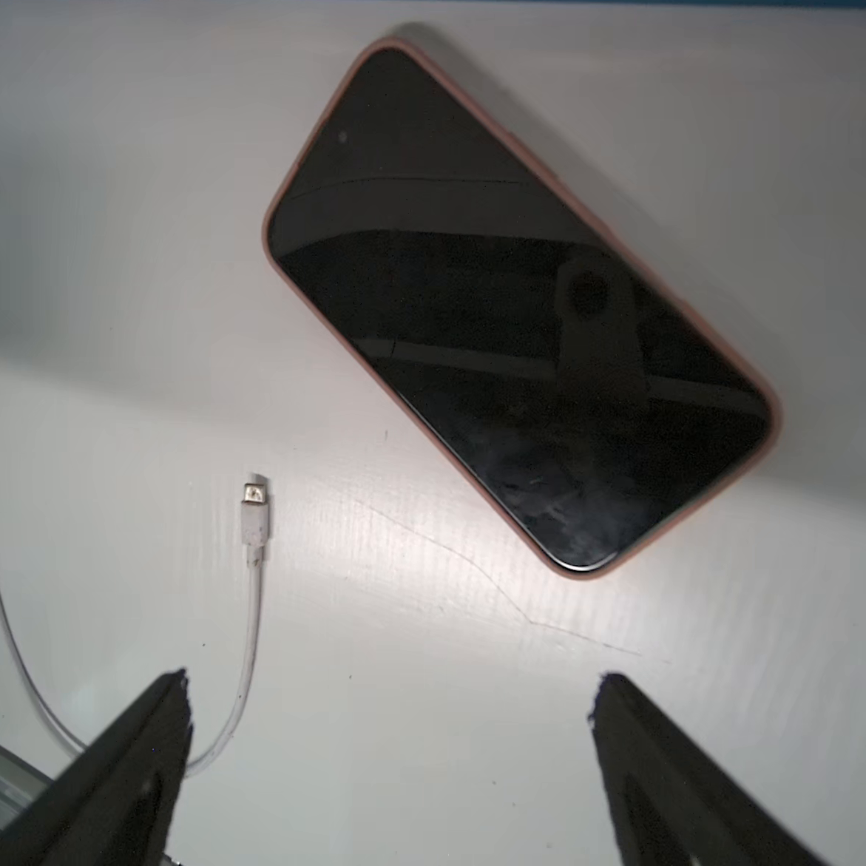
depth at the phone near <585, 398>: 14.1 cm.
the phone near <585, 398> estimated length: 15.1 cm.
